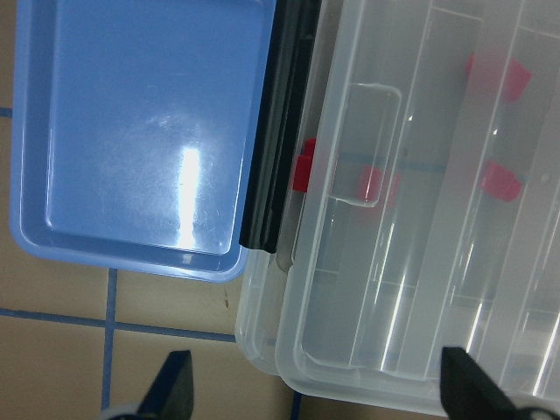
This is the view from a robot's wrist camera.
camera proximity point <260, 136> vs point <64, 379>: point <260, 136>
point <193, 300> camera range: 49.3 cm
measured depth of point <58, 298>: 49.1 cm
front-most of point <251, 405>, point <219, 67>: point <219, 67>
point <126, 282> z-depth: 48.7 cm
